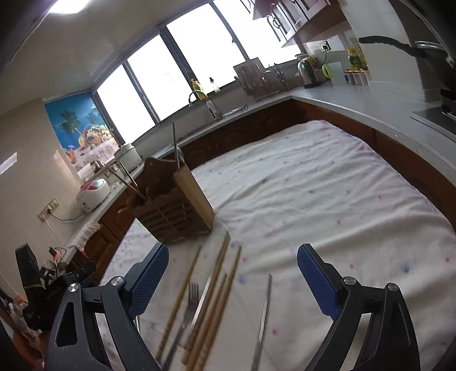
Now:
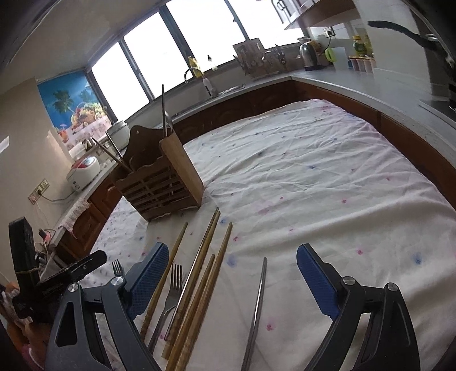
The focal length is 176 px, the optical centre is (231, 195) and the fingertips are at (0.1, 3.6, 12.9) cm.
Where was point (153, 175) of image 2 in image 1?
[168, 205]
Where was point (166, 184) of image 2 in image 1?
[180, 212]
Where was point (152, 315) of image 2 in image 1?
[171, 327]
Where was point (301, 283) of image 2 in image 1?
[302, 294]
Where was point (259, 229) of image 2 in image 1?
[264, 251]
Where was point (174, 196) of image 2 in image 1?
[188, 222]
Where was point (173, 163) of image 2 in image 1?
[186, 194]
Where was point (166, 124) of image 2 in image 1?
[178, 157]
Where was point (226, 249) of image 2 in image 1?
[236, 269]
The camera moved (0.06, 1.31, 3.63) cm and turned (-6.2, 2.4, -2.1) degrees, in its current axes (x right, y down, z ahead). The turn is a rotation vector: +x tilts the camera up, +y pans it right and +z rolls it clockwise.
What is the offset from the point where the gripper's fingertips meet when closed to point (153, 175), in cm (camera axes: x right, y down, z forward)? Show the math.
In image 1: (168, 205)
Lens distortion: small
With the camera's turn undone = (168, 205) rotated by (6.2, -2.4, 2.1) degrees = (160, 183)
Shift in y = 183 - 175 = 8 px, too small to triangulate
Estimated depth ~ 28.2 cm
Right of the camera ~ -13.5 cm
Down from the camera ~ -3.4 cm
From the fingertips = (right, down, depth) - fingertips = (-13.5, -3.4, 28.2) - (0.1, 3.6, 12.9) = (-13.6, -7.0, 15.3) cm
Would the fingertips close on that exact spot? no
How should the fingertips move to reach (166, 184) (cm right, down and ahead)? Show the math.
In image 1: (180, 212)
Lens distortion: small
With the camera's turn undone = (180, 212) rotated by (6.2, -2.4, 2.1) degrees = (172, 191)
Shift in y = 191 - 184 = 7 px, too small to triangulate
Estimated depth ~ 29.4 cm
Right of the camera ~ -11.4 cm
Down from the camera ~ -2.0 cm
From the fingertips = (right, down, depth) - fingertips = (-11.4, -2.0, 29.4) - (0.1, 3.6, 12.9) = (-11.5, -5.6, 16.5) cm
Would the fingertips close on that exact spot? no
